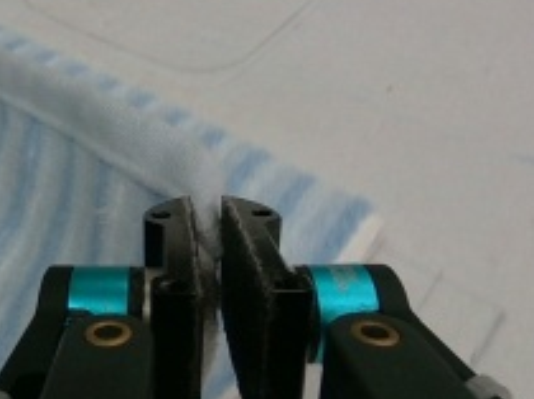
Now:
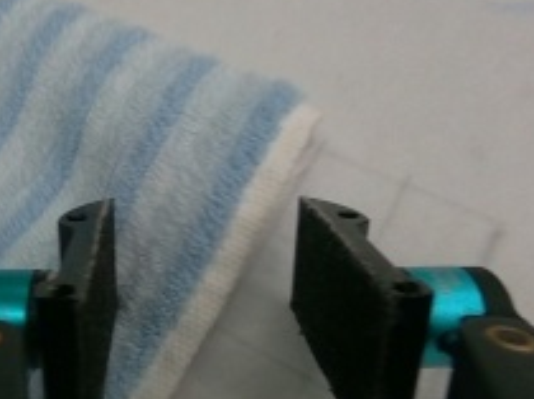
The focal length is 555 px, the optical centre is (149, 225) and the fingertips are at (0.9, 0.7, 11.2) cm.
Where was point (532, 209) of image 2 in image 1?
[527, 304]
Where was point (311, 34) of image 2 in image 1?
[381, 164]
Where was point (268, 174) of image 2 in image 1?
[348, 256]
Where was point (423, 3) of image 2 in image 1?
[464, 150]
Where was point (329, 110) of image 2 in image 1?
[390, 220]
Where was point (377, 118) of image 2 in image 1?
[423, 229]
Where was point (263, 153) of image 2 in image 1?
[346, 242]
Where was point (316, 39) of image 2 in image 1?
[385, 168]
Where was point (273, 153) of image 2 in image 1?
[352, 244]
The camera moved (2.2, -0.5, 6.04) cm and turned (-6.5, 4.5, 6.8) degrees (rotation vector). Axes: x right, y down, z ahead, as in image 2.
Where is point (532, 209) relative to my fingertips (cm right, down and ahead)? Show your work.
In image 1: (527, 304)
Lens distortion: small
With the camera's turn undone = (527, 304) rotated by (6.5, -4.5, -6.8) degrees = (467, 198)
Parallax in x = 467 - 532 = -65 px
Pixels from centre = 467 - 149 = 318 px
Depth = (focal length · move right - pixels from centre · move ahead) / parallax = (555 · 2.2 - 318 · 6.04) / (-65) = (1221 - 1920.72) / (-65) = -699.72 / (-65) = 10.8 cm
Right of the camera = (x - centre x) · depth / focal length = (532 - 149) · 10.8 / 555 = 7.5 cm
Down from the camera = (y - centre y) · depth / focal length = (209 - 225) · 10.8 / 555 = -0.3 cm
From the fingertips = (right, down, depth) - fingertips = (7.5, -0.3, 10.8) - (0.9, 0.7, 11.2) = (6.6, -1.0, -0.4) cm
If I closed now, would that point be between the fingertips? no
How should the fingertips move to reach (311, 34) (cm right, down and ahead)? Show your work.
In image 1: (381, 164)
Lens distortion: small
With the camera's turn undone = (381, 164) rotated by (6.5, -4.5, -6.8) degrees = (323, 77)
Parallax in y = 77 - 34 = 43 px
Pixels from centre = 77 - 225 = -148 px
Depth = (focal length · move down - pixels from centre · move ahead) / parallax = (555 · (-0.5) - (-148) · 6.04) / 43 = (-277.5 - (-893.92)) / 43 = 616.42 / 43 = 14.3 cm
Right of the camera = (x - centre x) · depth / focal length = (311 - 149) · 14.3 / 555 = 4.2 cm
Down from the camera = (y - centre y) · depth / focal length = (34 - 225) · 14.3 / 555 = -4.9 cm
From the fingertips = (right, down, depth) - fingertips = (4.2, -4.9, 14.3) - (0.9, 0.7, 11.2) = (3.3, -5.6, 3.1) cm
If I closed now, would that point be between the fingertips? no
